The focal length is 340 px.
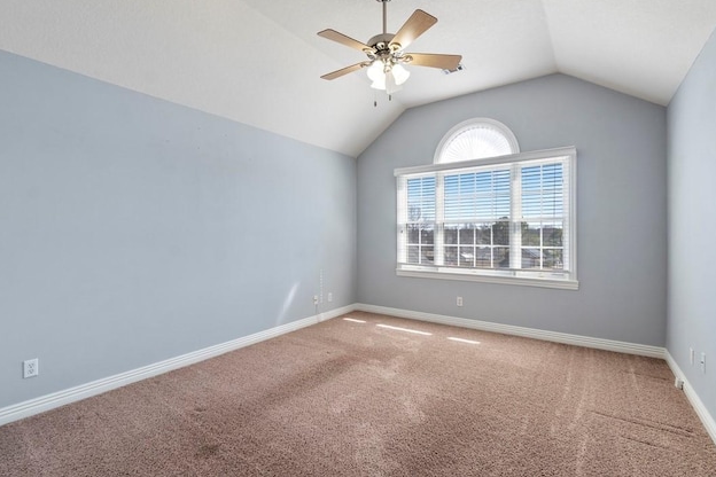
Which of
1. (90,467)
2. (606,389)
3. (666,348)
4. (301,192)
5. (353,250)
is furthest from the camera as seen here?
(353,250)

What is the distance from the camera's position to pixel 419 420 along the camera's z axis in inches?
92.7

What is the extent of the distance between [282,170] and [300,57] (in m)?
1.38

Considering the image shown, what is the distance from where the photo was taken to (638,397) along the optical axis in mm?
2655

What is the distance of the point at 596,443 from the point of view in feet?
6.90

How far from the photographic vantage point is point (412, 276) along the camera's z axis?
16.5 ft

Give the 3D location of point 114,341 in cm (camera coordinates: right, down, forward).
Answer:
(-202, 85, 284)

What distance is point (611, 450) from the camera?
2.04m

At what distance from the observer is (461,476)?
71.4 inches

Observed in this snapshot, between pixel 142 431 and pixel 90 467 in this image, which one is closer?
pixel 90 467

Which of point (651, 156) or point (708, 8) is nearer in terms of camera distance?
point (708, 8)

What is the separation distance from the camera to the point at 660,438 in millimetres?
2141

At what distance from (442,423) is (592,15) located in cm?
305

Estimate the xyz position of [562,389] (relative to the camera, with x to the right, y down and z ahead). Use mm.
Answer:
(1666, 1228, 2810)

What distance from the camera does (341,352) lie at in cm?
367

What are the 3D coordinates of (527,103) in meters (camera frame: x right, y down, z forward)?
(2.02, -1.61, 4.12)

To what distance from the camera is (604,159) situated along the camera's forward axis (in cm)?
369

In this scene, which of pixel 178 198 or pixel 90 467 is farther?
pixel 178 198

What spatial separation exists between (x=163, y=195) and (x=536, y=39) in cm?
373

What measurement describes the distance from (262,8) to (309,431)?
3.16m

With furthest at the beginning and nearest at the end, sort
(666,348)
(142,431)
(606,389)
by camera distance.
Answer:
(666,348)
(606,389)
(142,431)

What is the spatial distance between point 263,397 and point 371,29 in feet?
10.4

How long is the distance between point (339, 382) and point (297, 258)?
201 centimetres
